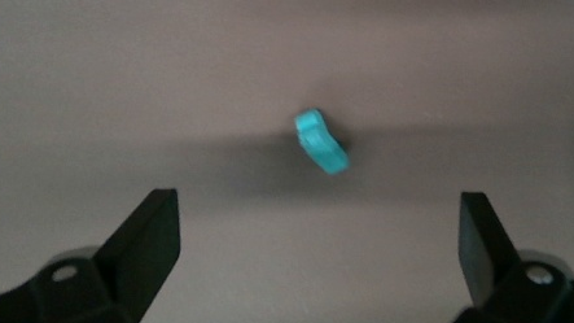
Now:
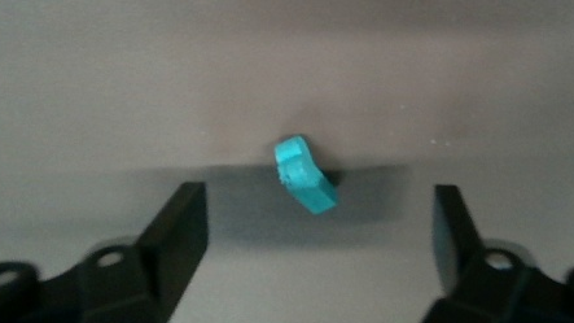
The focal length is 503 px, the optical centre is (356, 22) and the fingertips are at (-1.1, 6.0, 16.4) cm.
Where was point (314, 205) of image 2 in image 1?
[329, 167]
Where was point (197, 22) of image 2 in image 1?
[231, 16]
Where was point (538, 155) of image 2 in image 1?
[516, 124]
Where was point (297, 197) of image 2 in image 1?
[315, 159]
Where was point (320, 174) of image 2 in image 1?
[334, 141]
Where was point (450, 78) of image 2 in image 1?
[442, 60]
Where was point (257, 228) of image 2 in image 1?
[280, 185]
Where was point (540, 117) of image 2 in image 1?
[519, 92]
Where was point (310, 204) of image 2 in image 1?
[326, 166]
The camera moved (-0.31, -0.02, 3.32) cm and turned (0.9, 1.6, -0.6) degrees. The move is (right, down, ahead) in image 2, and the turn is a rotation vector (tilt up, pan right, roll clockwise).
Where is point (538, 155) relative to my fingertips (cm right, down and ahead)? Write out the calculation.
Match in image 1: (516, 124)
Lens distortion: small
Corrected for the turn = (516, 124) rotated by (-0.9, -1.6, 0.6) degrees = (500, 133)
Disparity in x = 500 - 538 = -38 px
Pixels from centre = 500 - 356 = 144 px
Depth = (focal length × move right - pixels from centre × move ahead) / disparity = (503 × (-0.31) - 144 × 3.32) / (-38) = (-155.93 - 478.08) / (-38) = -634.01 / (-38) = 16.7 cm
Right of the camera = (x - centre x) × depth / focal length = (538 - 356) × 16.7 / 503 = 6.0 cm
Down from the camera = (y - centre y) × depth / focal length = (155 - 22) × 16.7 / 503 = 4.4 cm
From the fingertips = (right, down, depth) - fingertips = (6.0, 4.4, 16.7) - (-1.1, 6.0, 16.4) = (7.1, -1.6, 0.3) cm
Is that point where the fingertips would close? no
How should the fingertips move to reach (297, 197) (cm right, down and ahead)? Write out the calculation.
Match in image 1: (315, 159)
Lens distortion: small
Corrected for the turn = (315, 159) rotated by (-0.9, -1.6, 0.6) degrees = (299, 167)
Disparity in y = 167 - 197 = -30 px
Pixels from centre = 167 - 22 = 145 px
Depth = (focal length × move down - pixels from centre × move ahead) / disparity = (503 × (-0.02) - 145 × 3.32) / (-30) = (-10.06 - 481.4) / (-30) = -491.46 / (-30) = 16.4 cm
Right of the camera = (x - centre x) × depth / focal length = (297 - 356) × 16.4 / 503 = -1.9 cm
Down from the camera = (y - centre y) × depth / focal length = (197 - 22) × 16.4 / 503 = 5.7 cm
From the fingertips = (right, down, depth) - fingertips = (-1.9, 5.7, 16.4) - (-1.1, 6.0, 16.4) = (-0.8, -0.3, 0.0) cm
Is that point where the fingertips would close? yes
